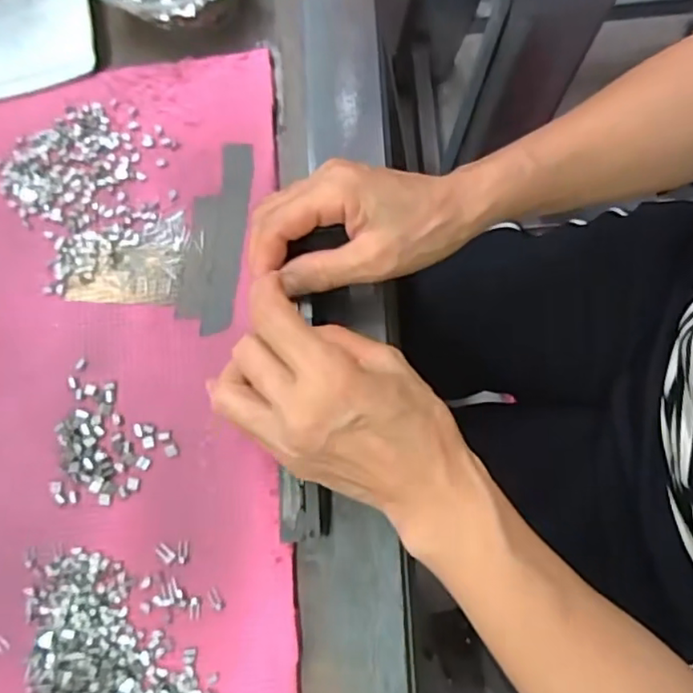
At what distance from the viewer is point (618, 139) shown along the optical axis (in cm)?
32.9

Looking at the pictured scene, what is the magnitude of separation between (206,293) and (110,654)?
0.208m

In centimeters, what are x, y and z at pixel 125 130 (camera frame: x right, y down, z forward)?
(-13.9, -13.9, 41.7)

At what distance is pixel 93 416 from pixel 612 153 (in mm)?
337

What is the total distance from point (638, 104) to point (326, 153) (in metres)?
0.191

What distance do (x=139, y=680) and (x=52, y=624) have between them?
58 mm

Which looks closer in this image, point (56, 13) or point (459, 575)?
point (459, 575)

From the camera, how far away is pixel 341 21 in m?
0.411

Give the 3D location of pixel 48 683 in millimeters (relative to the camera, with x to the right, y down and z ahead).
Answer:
(-157, 182, 350)

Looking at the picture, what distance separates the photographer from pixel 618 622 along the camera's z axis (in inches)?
10.19

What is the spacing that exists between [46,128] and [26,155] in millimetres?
21

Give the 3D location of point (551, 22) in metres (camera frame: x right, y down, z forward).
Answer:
(0.195, -0.303, 0.554)

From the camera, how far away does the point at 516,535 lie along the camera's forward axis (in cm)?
27.3

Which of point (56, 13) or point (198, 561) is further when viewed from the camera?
point (56, 13)

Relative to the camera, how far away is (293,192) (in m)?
0.332

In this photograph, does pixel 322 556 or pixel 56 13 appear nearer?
pixel 322 556

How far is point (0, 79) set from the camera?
17.54 inches

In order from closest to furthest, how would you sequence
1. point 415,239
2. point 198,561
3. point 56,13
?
point 415,239
point 198,561
point 56,13

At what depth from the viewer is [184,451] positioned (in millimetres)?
367

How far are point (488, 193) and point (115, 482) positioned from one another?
268 mm

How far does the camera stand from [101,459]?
0.373 meters

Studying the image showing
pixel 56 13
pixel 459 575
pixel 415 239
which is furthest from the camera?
pixel 56 13

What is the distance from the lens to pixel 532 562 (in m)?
0.266
